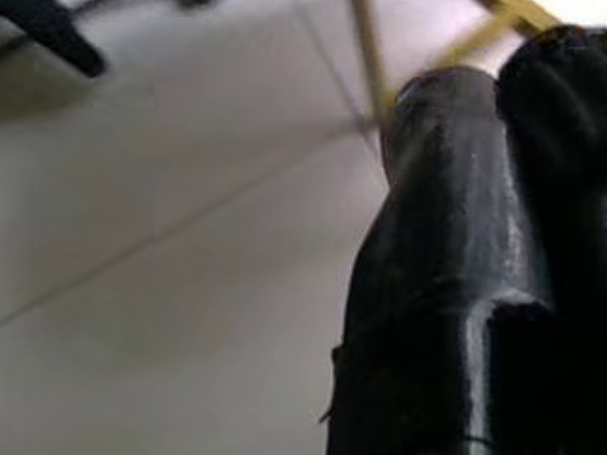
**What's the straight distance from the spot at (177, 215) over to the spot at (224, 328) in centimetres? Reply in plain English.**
Roughly 18.5 centimetres in a straight line.

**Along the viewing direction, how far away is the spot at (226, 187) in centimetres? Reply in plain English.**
Approximately 103.6 centimetres.

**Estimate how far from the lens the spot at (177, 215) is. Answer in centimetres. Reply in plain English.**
The spot at (177, 215) sits about 104.5 centimetres away.

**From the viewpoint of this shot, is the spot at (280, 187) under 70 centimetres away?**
No

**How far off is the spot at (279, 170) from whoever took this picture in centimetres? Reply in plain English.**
Its depth is about 101.3 centimetres.

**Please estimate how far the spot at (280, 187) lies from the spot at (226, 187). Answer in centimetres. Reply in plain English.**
It's about 8.2 centimetres.

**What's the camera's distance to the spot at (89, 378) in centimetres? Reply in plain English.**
The depth is 99.2 centimetres.

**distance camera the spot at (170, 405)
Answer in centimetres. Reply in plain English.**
It's 93.6 centimetres away.

